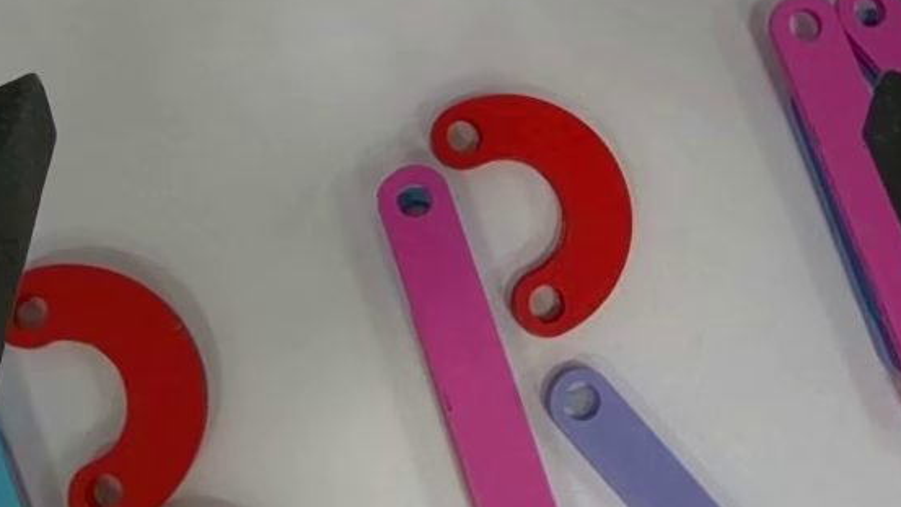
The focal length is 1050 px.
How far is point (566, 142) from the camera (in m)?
0.293
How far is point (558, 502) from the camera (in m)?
0.282
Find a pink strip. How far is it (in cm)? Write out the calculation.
Location: (429, 242)
Endpoints: (446, 422), (522, 398)
Span in the image = sqrt((522 - 446)^2 + (422 - 398)^2) = 80 px
Real span ≈ 2.1 cm
Depth = focal length * real span / span in the image = 1050 * 2.1 / 80 = 27.6 cm
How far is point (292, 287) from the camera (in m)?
0.286
